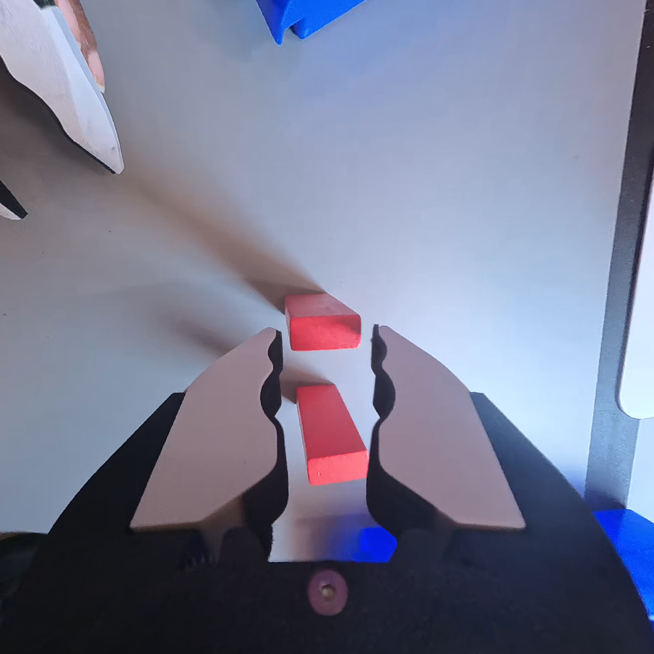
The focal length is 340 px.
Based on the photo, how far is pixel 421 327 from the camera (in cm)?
24.4

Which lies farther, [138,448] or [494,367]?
[494,367]

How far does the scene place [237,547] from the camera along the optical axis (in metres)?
0.055

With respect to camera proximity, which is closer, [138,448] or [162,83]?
[138,448]

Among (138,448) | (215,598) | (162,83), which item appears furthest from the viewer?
(162,83)

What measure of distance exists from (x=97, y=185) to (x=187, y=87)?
0.073 m

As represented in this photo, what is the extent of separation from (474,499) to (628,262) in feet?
0.945

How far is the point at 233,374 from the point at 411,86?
20.6 centimetres

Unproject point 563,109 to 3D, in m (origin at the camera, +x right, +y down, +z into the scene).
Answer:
(0.151, -0.136, 0.228)

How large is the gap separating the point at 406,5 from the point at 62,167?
20.9 cm

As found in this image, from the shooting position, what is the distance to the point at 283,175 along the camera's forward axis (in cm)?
21.2

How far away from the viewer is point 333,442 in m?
0.164

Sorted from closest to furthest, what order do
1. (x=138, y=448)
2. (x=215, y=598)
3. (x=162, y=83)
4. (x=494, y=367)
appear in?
(x=215, y=598) → (x=138, y=448) → (x=162, y=83) → (x=494, y=367)

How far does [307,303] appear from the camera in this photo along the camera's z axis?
0.594 feet

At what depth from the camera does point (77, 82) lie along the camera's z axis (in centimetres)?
14.1

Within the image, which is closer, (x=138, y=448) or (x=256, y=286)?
(x=138, y=448)

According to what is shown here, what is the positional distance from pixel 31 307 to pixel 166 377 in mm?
85

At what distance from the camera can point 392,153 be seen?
0.218 metres

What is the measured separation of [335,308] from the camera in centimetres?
16.2

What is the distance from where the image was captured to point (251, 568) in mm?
49

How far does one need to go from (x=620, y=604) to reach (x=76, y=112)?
0.216 metres

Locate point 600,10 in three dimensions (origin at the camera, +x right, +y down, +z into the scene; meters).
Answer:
(0.164, -0.188, 0.220)

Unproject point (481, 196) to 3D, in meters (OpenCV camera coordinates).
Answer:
(0.102, -0.084, 0.232)
